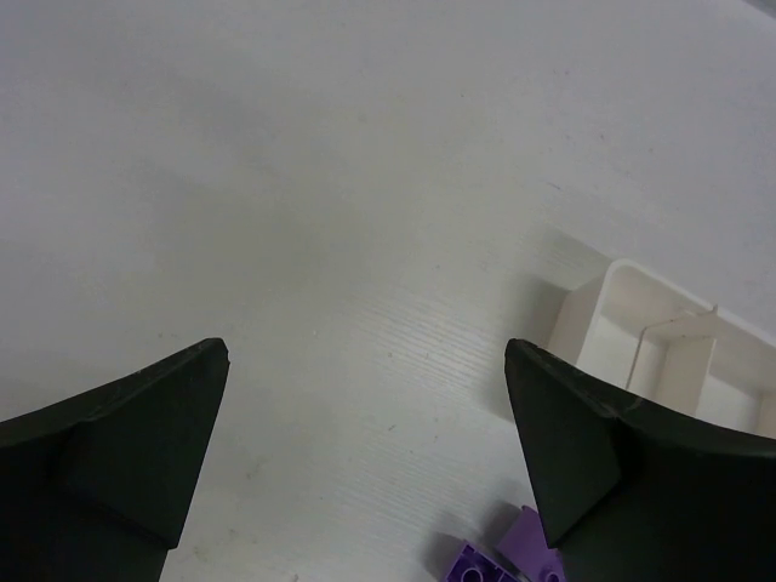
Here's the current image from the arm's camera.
> Distance from the end of the fingers to the purple bricks at column 485, row 564, please. Give it in cm. Answer in a sentence.
It's 19 cm.
